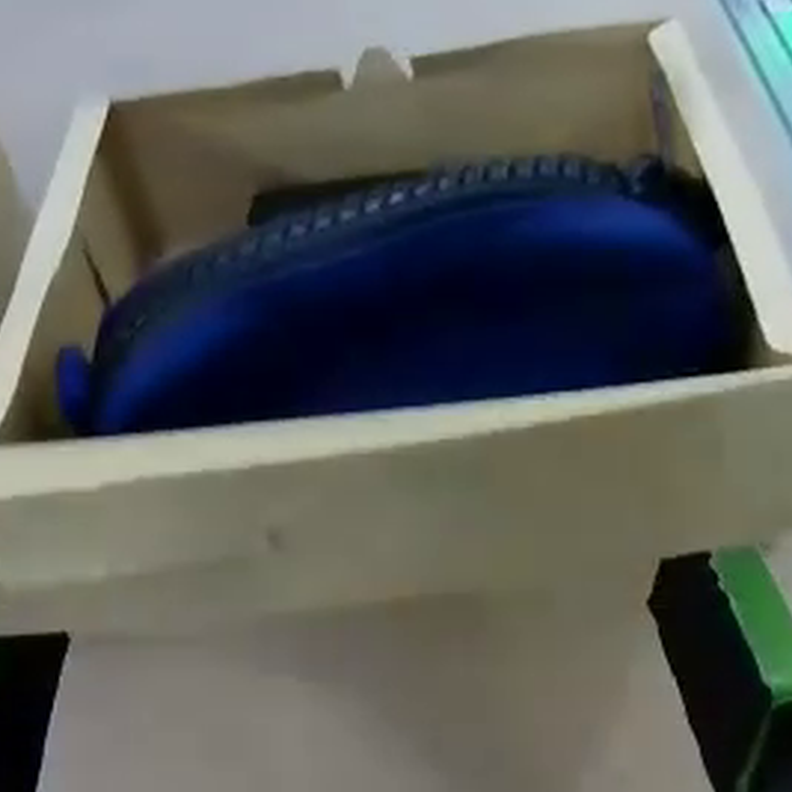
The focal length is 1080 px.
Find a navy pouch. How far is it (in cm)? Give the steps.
Location: (446, 318)
Opposite edges: (102, 324), (730, 254)
Size in the image = sqrt((730 - 102)**2 + (324 - 254)**2) = 632 px
True size ~ 19.9 cm
Depth = focal length * true size / size in the image = 1080 * 19.9 / 632 = 34.0 cm
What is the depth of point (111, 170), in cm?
43.0
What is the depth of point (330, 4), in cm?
62.9
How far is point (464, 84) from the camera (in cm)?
42.3
